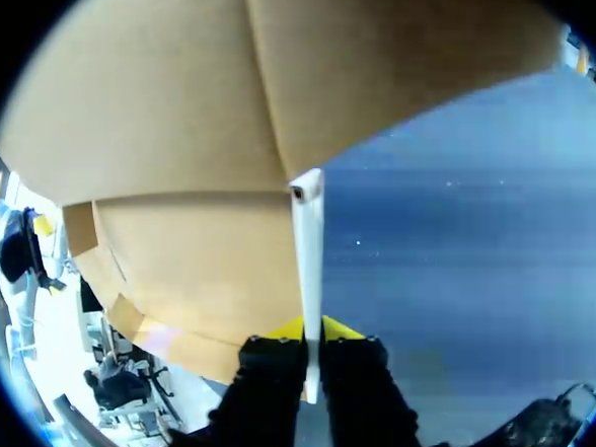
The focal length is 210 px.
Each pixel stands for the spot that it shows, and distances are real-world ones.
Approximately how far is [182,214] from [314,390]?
0.13 meters

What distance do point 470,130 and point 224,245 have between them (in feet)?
0.76

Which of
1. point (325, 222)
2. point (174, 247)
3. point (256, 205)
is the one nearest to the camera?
point (256, 205)

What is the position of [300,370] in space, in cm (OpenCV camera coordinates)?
(0.0, 5.6, 6.7)

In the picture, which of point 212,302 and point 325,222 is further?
point 325,222

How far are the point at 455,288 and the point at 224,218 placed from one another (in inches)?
6.68

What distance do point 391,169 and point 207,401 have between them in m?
2.24

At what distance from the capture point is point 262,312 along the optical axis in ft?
0.43

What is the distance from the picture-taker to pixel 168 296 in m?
0.15

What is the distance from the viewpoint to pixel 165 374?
1.77 meters

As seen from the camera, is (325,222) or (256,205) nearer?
(256,205)

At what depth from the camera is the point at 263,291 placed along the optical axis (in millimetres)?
122

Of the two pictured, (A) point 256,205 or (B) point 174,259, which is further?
(B) point 174,259

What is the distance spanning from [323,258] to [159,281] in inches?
5.75

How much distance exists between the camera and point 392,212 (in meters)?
0.17

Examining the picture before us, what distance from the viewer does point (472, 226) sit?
0.13 m

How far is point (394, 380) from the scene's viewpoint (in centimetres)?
13.0

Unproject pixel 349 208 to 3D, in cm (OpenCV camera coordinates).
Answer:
(4.7, -1.4, 19.0)

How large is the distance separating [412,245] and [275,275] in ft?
0.37

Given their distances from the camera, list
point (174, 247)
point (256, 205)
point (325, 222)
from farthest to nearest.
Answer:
point (325, 222) → point (174, 247) → point (256, 205)

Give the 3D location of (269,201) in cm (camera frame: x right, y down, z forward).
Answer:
(-1.4, -1.1, 9.9)

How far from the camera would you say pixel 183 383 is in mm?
1566

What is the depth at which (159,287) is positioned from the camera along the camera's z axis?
144mm
